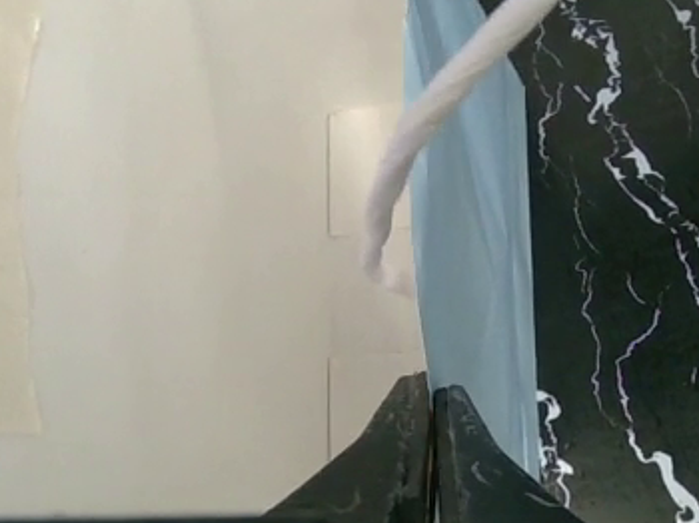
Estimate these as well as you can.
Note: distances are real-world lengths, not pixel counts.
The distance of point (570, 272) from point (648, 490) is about 113 mm.
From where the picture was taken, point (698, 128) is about 373 mm away.
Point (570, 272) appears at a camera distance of 385 mm.
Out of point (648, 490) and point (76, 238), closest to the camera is point (76, 238).
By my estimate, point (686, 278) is 363 mm from the camera.
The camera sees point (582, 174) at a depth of 392 mm.
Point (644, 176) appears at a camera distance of 379 mm.
